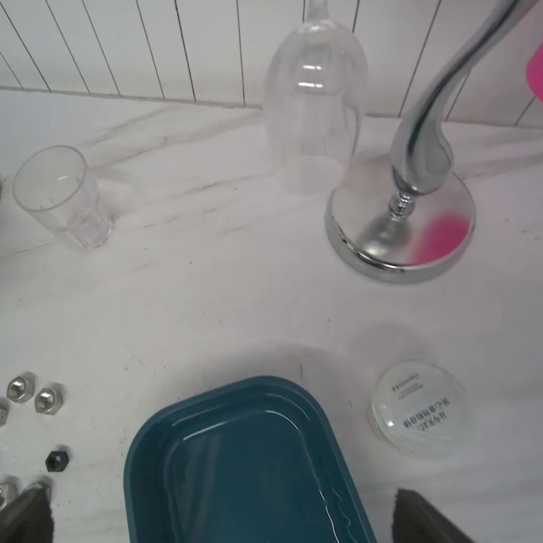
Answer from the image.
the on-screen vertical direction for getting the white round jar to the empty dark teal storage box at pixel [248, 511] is down
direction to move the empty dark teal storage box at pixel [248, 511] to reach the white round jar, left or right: right
